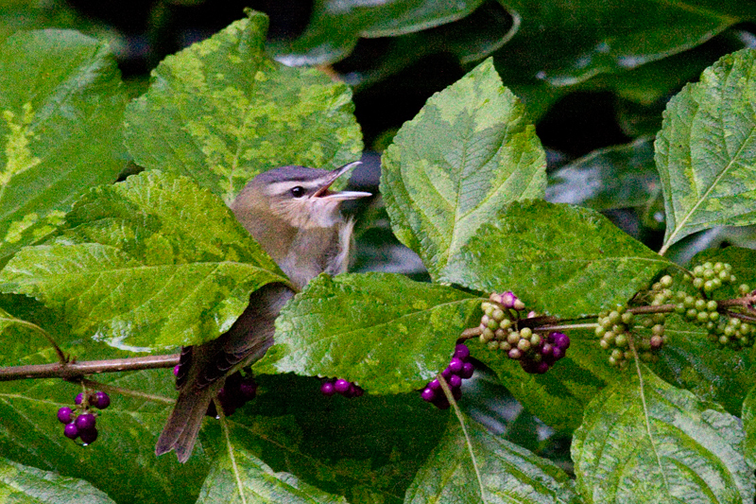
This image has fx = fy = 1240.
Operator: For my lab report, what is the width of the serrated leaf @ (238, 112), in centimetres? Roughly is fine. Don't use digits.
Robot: Nine centimetres
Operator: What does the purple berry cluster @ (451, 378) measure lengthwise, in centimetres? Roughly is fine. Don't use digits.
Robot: Two centimetres
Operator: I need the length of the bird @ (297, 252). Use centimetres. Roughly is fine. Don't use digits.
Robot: Fifteen centimetres
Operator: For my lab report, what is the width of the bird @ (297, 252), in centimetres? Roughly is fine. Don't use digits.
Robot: Five centimetres
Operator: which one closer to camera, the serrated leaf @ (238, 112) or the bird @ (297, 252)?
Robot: The serrated leaf
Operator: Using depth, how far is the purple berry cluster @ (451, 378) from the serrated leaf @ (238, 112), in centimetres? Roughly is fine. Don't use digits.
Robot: Thirteen centimetres
